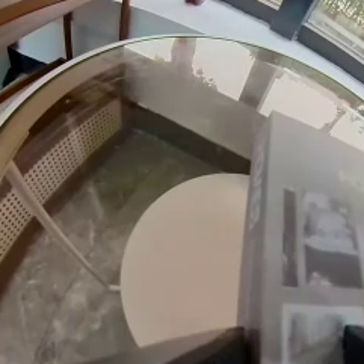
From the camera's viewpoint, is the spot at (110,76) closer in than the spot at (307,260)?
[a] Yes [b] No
b
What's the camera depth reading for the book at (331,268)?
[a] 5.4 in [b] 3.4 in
b
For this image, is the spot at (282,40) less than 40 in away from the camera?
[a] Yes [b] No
a
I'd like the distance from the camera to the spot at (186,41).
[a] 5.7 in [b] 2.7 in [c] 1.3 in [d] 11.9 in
d
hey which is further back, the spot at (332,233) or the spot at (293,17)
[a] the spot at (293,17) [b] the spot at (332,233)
a
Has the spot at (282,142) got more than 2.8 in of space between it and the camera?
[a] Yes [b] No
a
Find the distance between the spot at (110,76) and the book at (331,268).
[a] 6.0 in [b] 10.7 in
b
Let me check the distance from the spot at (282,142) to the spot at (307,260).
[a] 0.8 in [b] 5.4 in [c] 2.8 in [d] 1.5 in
c
